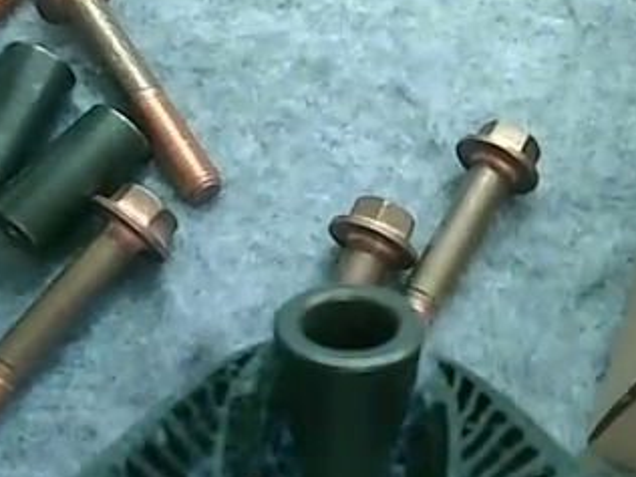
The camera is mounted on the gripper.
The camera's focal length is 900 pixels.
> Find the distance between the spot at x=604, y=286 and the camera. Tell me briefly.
Around 203 millimeters.
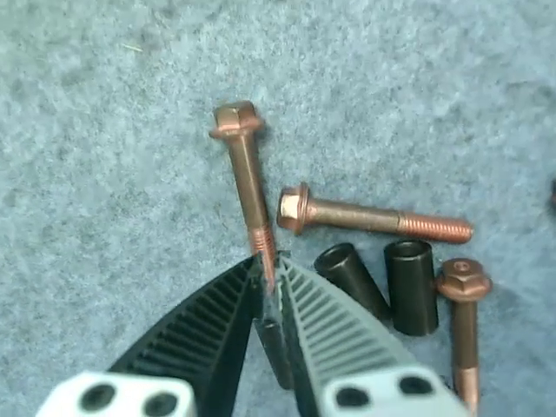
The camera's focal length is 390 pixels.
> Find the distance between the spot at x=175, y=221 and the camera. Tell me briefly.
Around 163 millimeters.
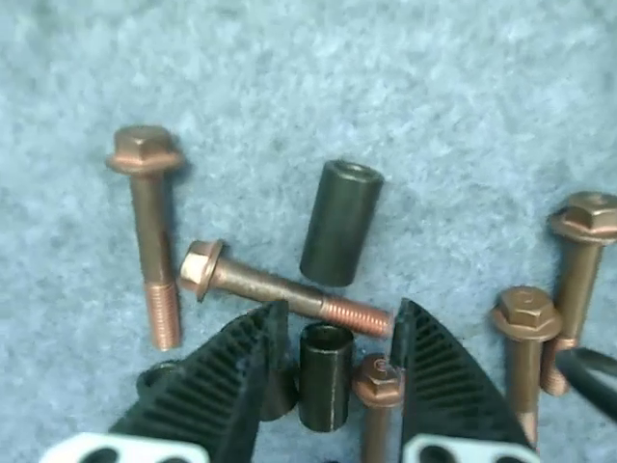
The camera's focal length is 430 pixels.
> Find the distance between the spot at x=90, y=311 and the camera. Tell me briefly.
Around 157 millimeters.
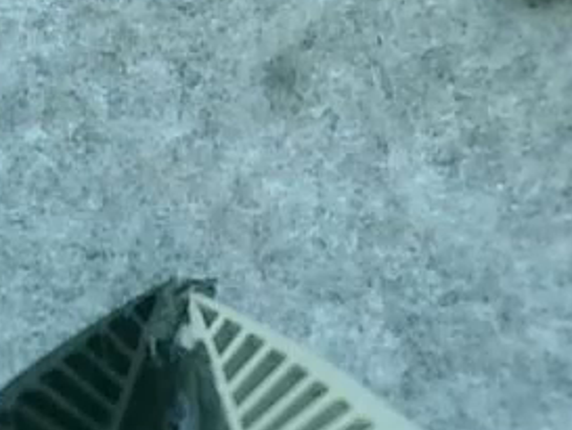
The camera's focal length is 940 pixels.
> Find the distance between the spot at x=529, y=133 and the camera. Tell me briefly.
Around 138 millimeters.
